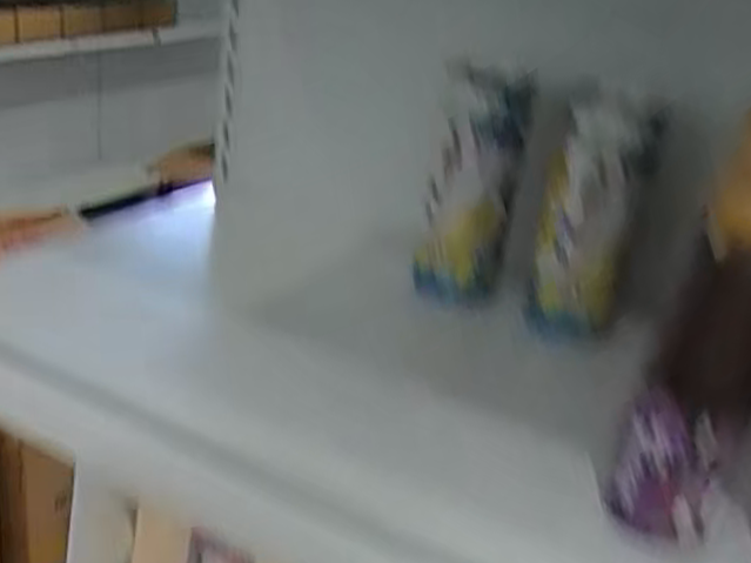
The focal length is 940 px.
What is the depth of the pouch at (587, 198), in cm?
50.5
